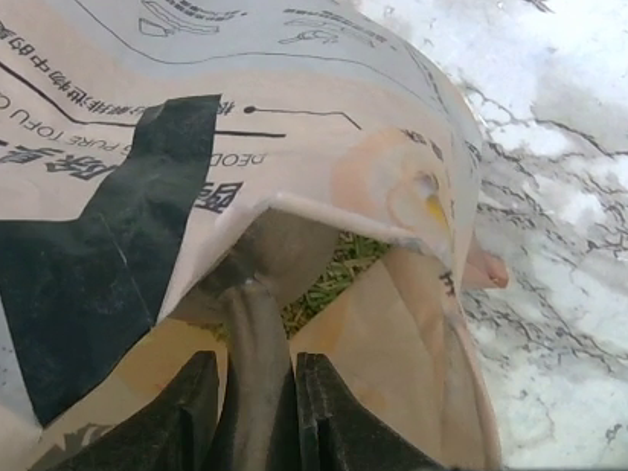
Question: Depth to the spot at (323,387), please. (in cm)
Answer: Approx. 11.3 centimetres.

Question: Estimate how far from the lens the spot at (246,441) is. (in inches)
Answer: Approx. 4.4 inches.

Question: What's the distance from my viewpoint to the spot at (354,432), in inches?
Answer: Approx. 3.6 inches.

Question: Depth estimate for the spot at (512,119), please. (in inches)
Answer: Approx. 11.0 inches.

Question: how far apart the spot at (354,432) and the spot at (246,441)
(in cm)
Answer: Approx. 3.0 centimetres.

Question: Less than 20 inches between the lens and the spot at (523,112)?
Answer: Yes.

